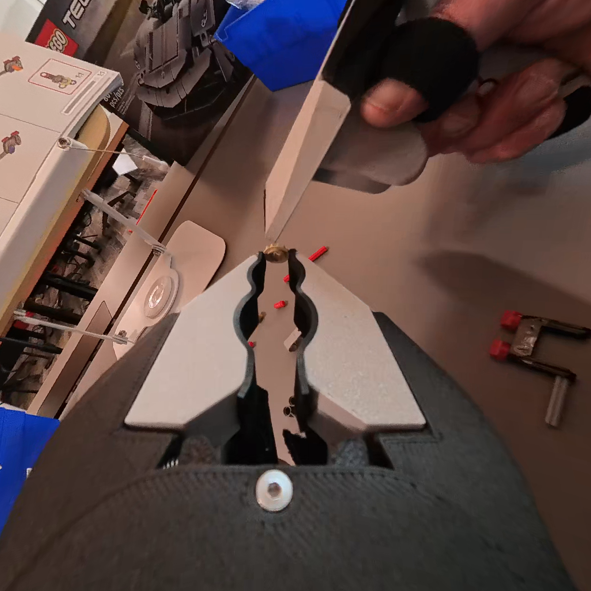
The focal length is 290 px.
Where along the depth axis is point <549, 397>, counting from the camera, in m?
0.14 metres.
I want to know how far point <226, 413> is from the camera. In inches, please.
Depth: 3 inches.
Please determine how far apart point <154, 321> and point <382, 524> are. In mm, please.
Somewhere around 384 millimetres.
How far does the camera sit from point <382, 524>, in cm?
Close to 5 centimetres.
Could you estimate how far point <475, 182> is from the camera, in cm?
20 centimetres.
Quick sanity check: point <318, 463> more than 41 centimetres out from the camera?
no
